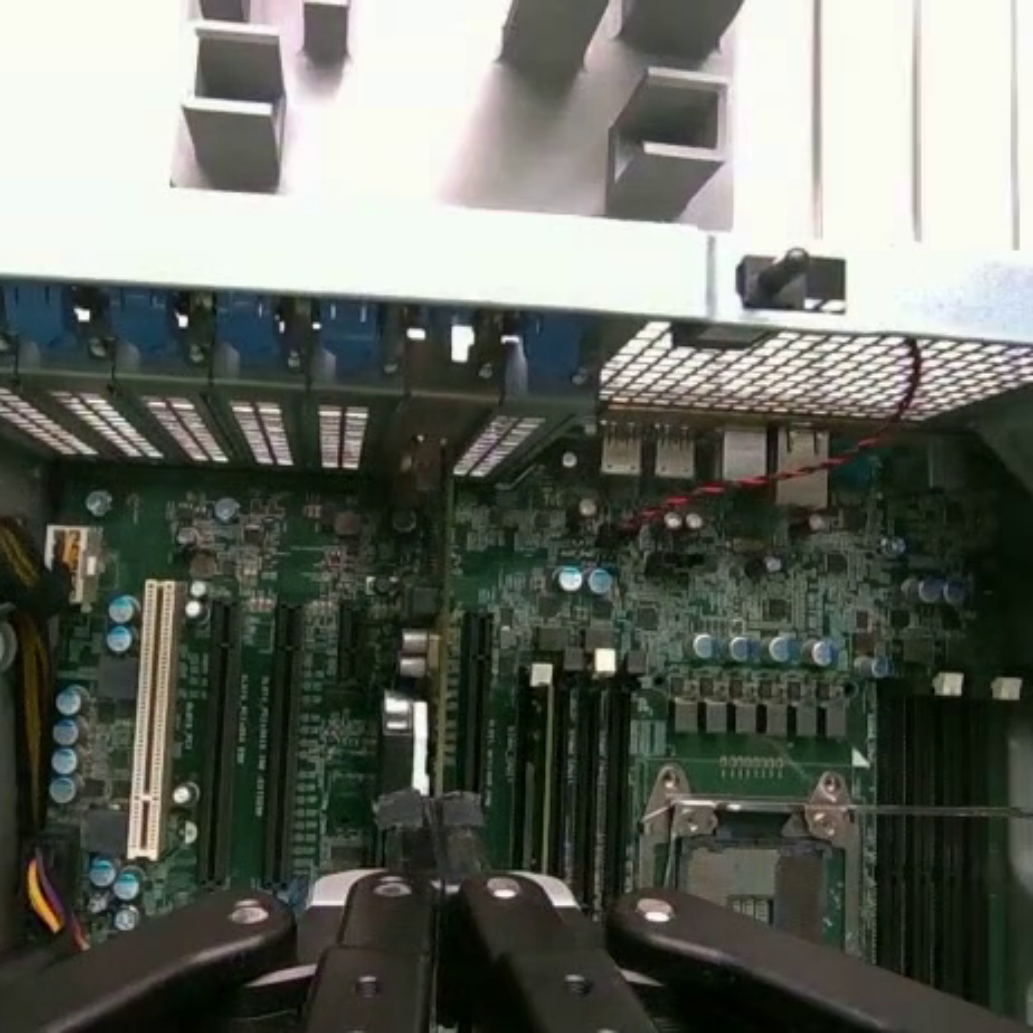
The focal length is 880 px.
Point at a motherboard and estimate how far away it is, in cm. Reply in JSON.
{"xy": [665, 692], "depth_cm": 29.6}
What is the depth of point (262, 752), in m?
0.29
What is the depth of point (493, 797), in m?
0.29
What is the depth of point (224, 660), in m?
0.28
